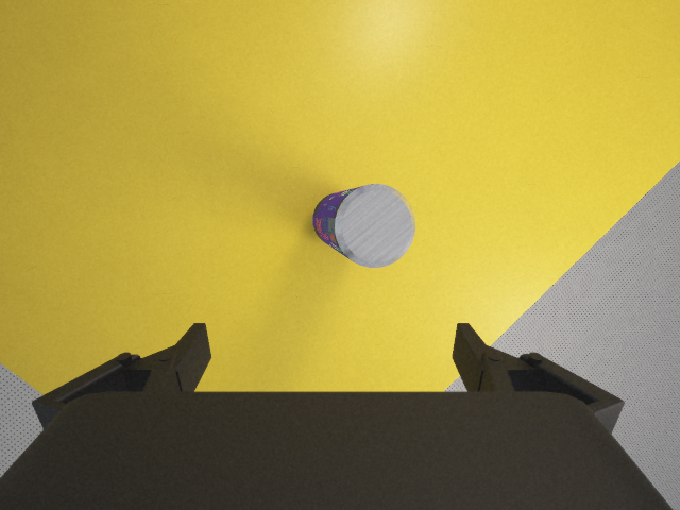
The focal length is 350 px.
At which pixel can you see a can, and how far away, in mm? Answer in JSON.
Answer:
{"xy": [367, 224], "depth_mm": 217}

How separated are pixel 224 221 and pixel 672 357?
7.137ft

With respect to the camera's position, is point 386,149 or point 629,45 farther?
point 629,45

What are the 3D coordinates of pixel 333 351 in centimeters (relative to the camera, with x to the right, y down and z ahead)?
(-0.7, 10.0, 36.6)

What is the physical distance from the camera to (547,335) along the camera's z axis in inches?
58.99

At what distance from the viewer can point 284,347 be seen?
355 mm

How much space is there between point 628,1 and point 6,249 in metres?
0.653

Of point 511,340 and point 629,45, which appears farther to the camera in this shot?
point 511,340

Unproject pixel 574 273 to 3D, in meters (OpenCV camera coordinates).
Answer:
(0.987, 0.078, 1.483)

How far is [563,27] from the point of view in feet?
1.201

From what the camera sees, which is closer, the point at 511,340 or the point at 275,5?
the point at 275,5

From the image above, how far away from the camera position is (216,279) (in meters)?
0.335

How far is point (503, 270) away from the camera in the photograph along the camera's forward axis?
1.280 ft

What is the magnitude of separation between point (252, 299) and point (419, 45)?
0.295 meters

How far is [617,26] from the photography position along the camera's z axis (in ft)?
1.238

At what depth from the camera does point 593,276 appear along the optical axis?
4.930ft

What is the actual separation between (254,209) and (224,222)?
0.030 m

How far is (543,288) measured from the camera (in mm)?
403
